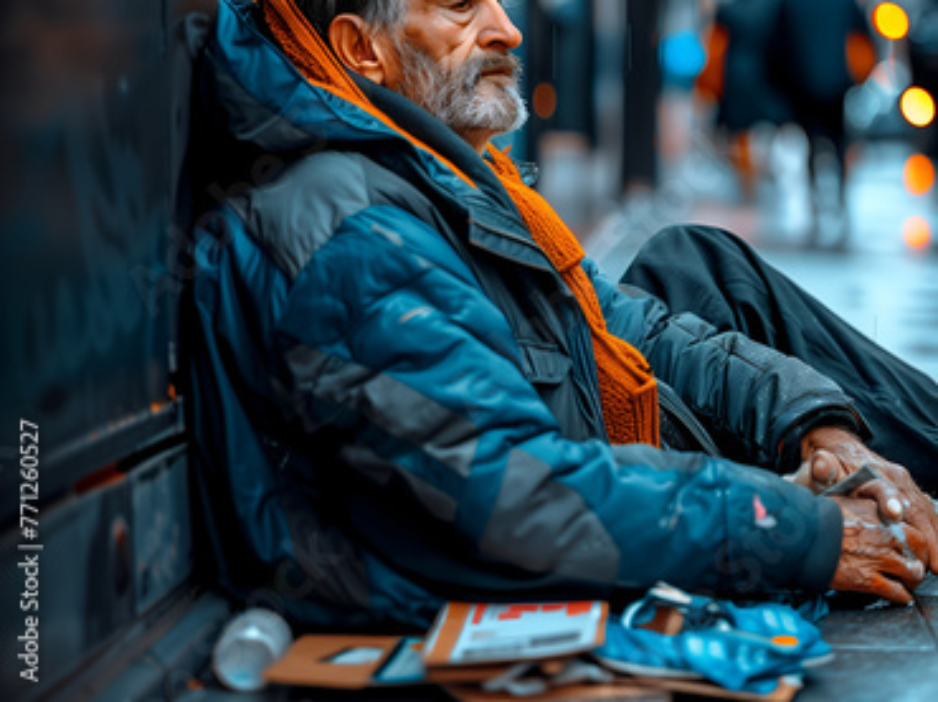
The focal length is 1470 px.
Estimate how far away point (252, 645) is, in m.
2.389
